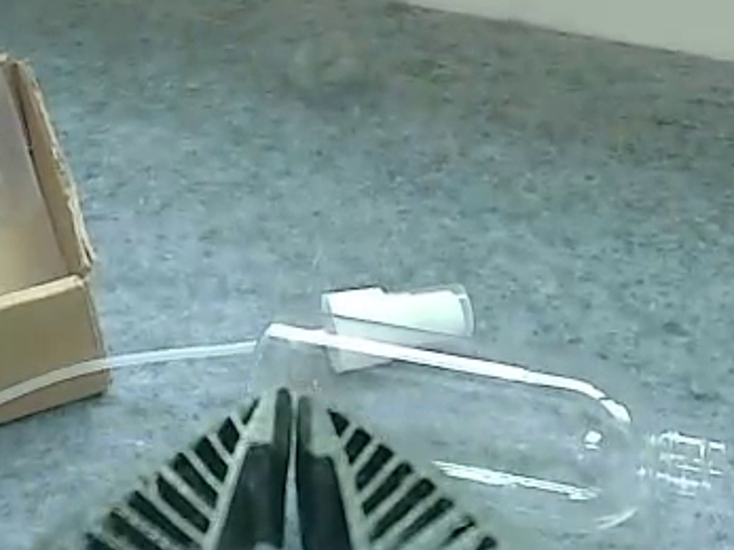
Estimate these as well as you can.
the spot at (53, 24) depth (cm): 46.6
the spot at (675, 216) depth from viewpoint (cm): 32.8
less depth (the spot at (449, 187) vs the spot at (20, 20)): spot at (449, 187)
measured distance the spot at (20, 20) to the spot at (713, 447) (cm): 38.2
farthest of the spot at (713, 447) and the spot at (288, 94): spot at (288, 94)
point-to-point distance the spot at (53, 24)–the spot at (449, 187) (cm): 23.9
